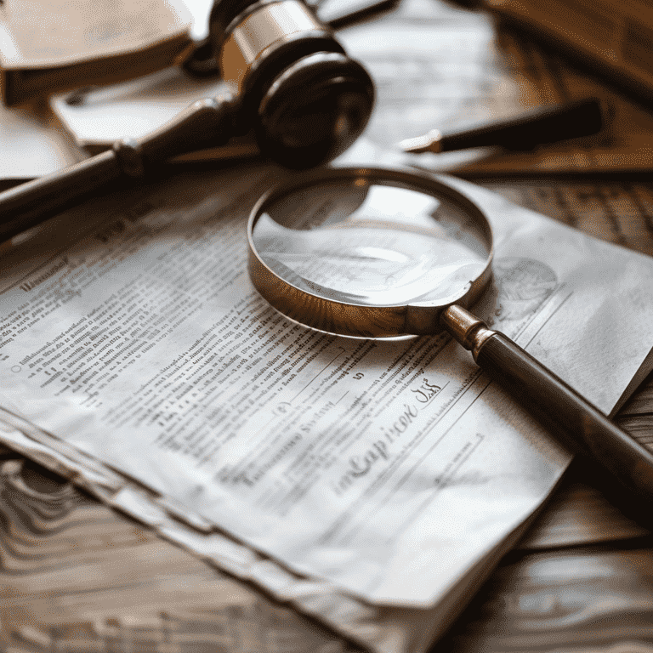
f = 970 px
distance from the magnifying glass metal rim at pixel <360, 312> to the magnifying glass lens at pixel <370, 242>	0.039 meters
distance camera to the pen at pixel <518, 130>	0.381 meters
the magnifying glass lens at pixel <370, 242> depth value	0.326 meters
